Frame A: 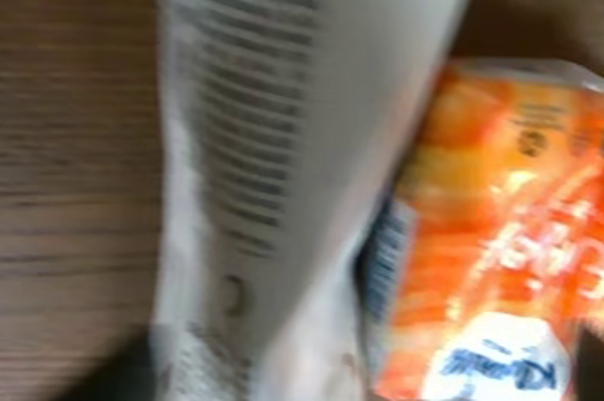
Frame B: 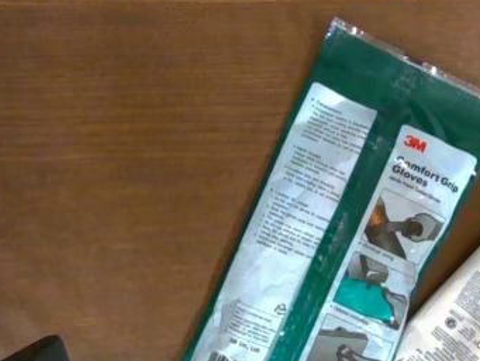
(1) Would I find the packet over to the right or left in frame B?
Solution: right
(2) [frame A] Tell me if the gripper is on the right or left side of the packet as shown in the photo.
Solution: left
